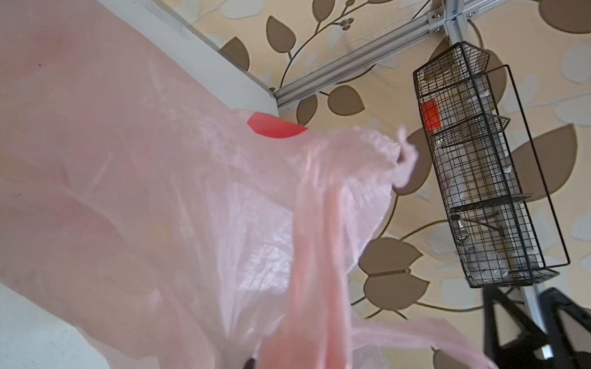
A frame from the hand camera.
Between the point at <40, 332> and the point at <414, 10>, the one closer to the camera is the point at <40, 332>.
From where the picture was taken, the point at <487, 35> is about 652 mm away.
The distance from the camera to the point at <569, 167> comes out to 573 mm.
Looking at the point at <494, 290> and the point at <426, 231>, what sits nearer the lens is the point at <494, 290>.
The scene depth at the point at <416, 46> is 713 mm.
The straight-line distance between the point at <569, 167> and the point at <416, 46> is 364 mm.
